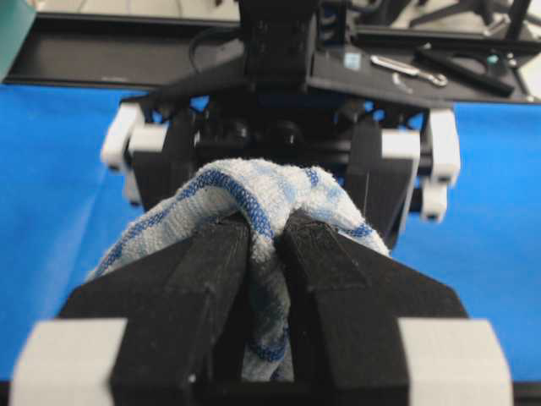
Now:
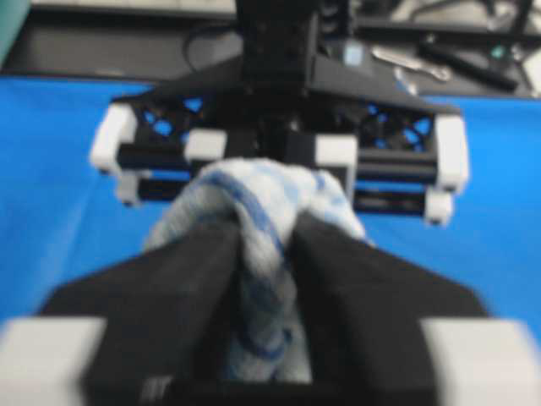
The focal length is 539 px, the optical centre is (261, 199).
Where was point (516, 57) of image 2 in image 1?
[511, 63]
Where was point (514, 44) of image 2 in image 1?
[509, 51]
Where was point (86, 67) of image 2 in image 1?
[92, 73]
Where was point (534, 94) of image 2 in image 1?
[530, 98]
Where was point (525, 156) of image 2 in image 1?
[520, 159]
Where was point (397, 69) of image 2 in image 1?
[395, 74]
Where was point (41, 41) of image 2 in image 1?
[48, 48]
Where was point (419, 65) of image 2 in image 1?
[417, 71]
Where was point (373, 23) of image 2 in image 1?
[371, 30]
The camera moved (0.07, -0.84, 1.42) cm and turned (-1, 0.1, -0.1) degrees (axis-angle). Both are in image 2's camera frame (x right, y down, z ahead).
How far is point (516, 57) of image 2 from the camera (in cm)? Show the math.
Same point in image 1: (511, 63)
Lens distortion: small
Corrected for the turn = (511, 63) rotated by (1, -0.1, 0.1) degrees = (511, 54)
Parallax in x = 511 - 516 = -5 px, too small to triangulate
Depth ~ 76.8 cm
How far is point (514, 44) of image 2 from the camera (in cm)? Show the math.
Same point in image 1: (509, 51)
Lens distortion: small
Corrected for the turn = (509, 51) rotated by (1, -0.1, 0.1) degrees = (509, 41)
Parallax in x = 509 - 514 = -5 px, too small to triangulate
Depth ~ 78.6 cm
